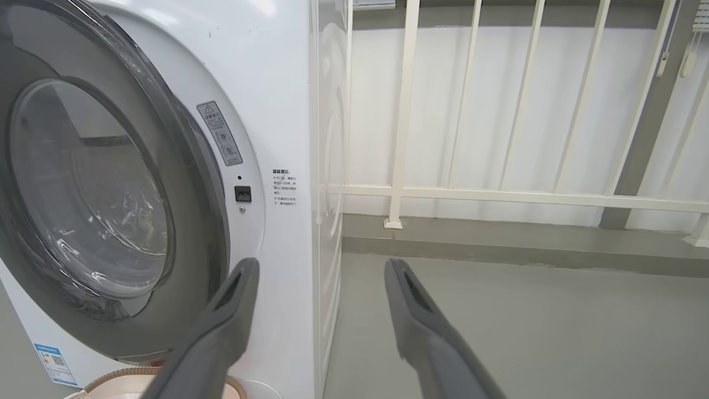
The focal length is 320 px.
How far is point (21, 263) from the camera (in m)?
0.532
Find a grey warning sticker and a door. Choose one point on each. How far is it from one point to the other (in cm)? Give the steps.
Grey warning sticker: at (219, 134), depth ≈ 42.7 cm
Door: at (86, 183), depth ≈ 53.8 cm
Offset in the image plane ≈ 26.3 cm
Depth offset = 53.8 − 42.7 = 11.1 cm
Straight-line distance = √(offset in the image plane² + depth offset²) = √(26.3² + 11.1²) = 28.5 cm
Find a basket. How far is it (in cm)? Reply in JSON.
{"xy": [92, 388], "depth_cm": 56.8}
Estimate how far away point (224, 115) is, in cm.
41.4
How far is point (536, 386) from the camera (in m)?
0.717
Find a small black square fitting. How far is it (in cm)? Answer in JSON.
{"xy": [243, 193], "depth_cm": 45.4}
